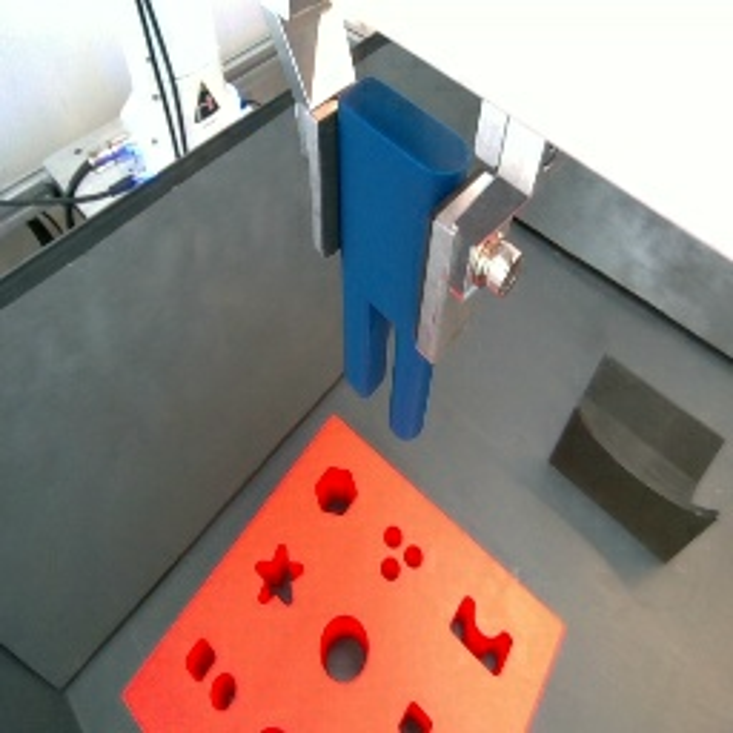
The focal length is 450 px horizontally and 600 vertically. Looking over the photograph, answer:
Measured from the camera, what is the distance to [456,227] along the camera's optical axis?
0.106m

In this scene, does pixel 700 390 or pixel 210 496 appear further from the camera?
pixel 700 390

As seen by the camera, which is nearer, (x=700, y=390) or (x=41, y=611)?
(x=41, y=611)

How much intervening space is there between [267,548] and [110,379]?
0.168 meters

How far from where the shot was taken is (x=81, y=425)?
1.181 ft

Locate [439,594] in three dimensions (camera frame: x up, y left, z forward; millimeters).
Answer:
(-130, -63, 345)

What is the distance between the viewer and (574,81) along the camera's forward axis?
7.3 cm

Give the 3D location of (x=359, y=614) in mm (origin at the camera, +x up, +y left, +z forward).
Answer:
(-139, -1, 338)

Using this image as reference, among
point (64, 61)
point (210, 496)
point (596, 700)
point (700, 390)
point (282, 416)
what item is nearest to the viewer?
point (596, 700)

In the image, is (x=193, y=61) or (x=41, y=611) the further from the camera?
(x=193, y=61)

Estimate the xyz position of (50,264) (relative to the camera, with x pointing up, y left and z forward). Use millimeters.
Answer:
(62, 243, 350)

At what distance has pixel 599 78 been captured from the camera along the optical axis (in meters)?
0.069

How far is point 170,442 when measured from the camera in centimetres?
39.8

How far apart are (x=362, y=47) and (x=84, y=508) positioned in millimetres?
454

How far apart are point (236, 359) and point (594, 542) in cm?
36.1

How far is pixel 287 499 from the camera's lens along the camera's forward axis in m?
0.382

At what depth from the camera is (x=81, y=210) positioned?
2.031 ft

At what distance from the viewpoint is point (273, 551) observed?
1.186 feet

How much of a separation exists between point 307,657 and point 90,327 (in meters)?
0.260

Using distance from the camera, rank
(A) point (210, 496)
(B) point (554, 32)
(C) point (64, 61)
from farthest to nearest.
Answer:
(C) point (64, 61) > (A) point (210, 496) > (B) point (554, 32)

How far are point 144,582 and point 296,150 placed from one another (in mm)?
342

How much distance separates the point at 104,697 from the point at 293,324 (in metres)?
0.290

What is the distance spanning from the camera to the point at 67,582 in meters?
0.355
